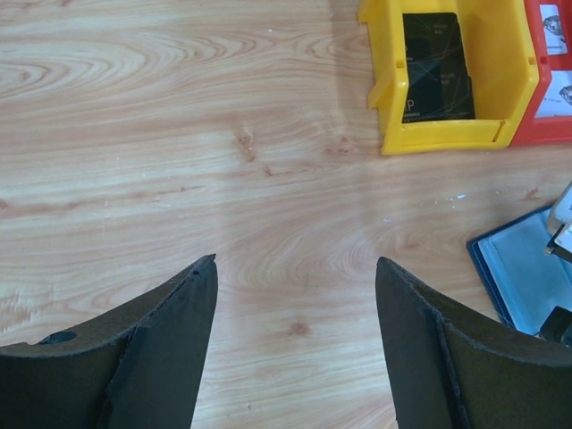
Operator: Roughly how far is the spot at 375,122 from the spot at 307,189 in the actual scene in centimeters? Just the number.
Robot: 9.4
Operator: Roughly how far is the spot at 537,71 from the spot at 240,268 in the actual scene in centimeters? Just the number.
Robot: 29.3
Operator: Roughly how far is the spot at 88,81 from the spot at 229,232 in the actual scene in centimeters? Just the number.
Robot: 18.5
